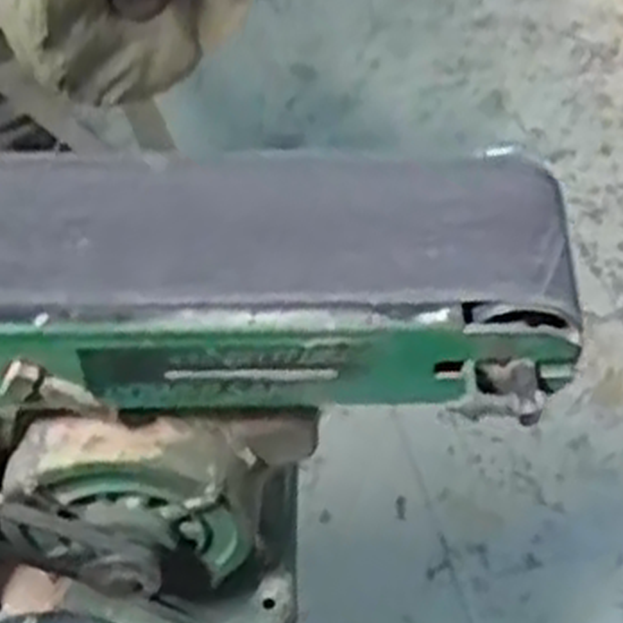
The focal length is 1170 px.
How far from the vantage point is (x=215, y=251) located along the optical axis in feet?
1.843

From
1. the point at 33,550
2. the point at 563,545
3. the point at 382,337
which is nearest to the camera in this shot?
the point at 382,337

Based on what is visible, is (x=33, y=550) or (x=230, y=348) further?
(x=33, y=550)

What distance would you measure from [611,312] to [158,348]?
1373mm

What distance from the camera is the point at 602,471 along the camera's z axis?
1.663m

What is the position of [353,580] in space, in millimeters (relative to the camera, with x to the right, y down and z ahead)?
(54, 345, 1476)

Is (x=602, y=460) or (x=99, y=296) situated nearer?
(x=99, y=296)

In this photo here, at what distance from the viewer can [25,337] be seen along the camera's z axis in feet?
1.789

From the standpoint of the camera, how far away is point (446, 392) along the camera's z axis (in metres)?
0.572

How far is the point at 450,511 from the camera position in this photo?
5.181 feet

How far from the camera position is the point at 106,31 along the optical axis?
1.120 meters

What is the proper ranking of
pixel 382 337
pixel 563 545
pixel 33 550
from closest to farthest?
pixel 382 337 < pixel 33 550 < pixel 563 545

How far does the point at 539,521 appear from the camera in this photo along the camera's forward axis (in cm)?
159.6

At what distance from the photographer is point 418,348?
55.4 cm

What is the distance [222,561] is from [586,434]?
1.120 m

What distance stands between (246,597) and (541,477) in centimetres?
98.8

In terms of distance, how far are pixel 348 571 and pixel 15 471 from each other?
3.044ft

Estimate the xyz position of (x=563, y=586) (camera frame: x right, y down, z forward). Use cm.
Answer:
(33.5, 36.5, 152.0)

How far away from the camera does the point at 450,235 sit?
0.573 metres

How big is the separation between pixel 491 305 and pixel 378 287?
0.053 m

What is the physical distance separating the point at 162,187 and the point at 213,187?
0.084 feet

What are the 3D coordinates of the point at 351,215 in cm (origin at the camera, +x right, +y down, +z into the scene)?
(2.0, -4.6, 58.2)

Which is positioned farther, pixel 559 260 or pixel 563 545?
pixel 563 545
